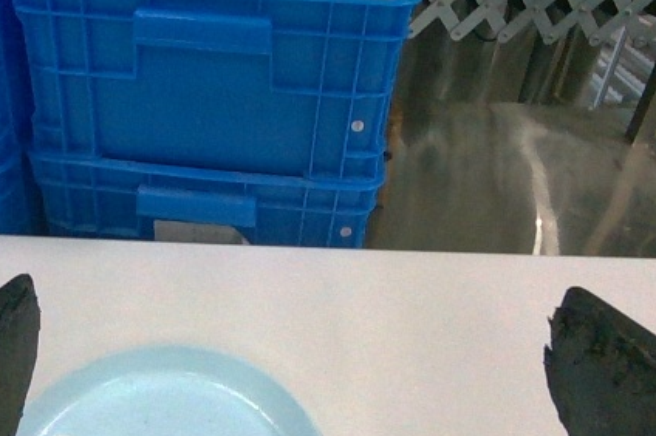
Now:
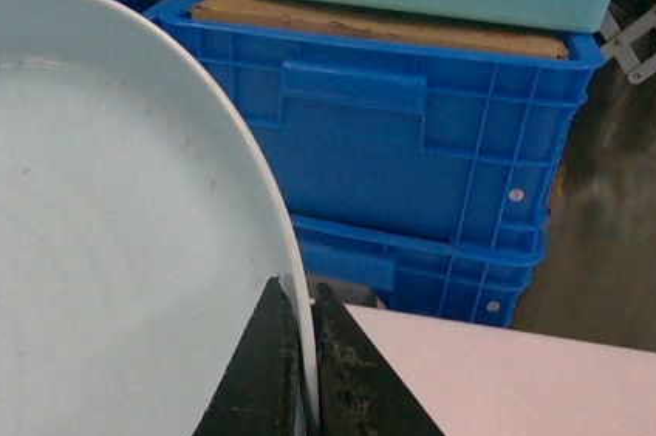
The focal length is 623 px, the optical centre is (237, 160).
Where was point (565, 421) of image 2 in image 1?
[410, 318]
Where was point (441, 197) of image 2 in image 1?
[293, 133]
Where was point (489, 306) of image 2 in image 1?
[342, 232]
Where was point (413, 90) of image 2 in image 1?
[260, 32]
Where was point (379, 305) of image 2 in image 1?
[244, 242]
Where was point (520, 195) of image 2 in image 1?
[361, 125]
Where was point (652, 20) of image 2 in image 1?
out of view
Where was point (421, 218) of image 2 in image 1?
[276, 156]
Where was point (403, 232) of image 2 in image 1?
[261, 171]
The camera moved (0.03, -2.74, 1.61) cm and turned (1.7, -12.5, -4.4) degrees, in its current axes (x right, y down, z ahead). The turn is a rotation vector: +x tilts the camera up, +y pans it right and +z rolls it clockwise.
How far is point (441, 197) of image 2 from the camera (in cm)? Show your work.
Same point in image 1: (293, 133)
Lens distortion: small
Without the rotation = (293, 133) rotated by (-1.7, 12.5, 4.4) degrees = (436, 161)
Shift in y = 161 - 197 = -36 px
Pixels from centre = 161 - 160 = 1 px
Depth = (focal length · move down - pixels from centre · move ahead) / shift = (623 · (-2.74) - 1 · 1.61) / (-36) = (-1707.02 - 1.61) / (-36) = -1708.63 / (-36) = 47.5 cm
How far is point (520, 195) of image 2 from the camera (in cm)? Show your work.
Same point in image 1: (361, 125)
Lens distortion: small
Without the rotation = (361, 125) rotated by (-1.7, 12.5, 4.4) degrees = (513, 158)
Shift in y = 158 - 195 = -37 px
Pixels from centre = 158 - 160 = -2 px
Depth = (focal length · move down - pixels from centre · move ahead) / shift = (623 · (-2.74) - (-2) · 1.61) / (-37) = (-1707.02 - (-3.22)) / (-37) = -1703.8 / (-37) = 46.0 cm
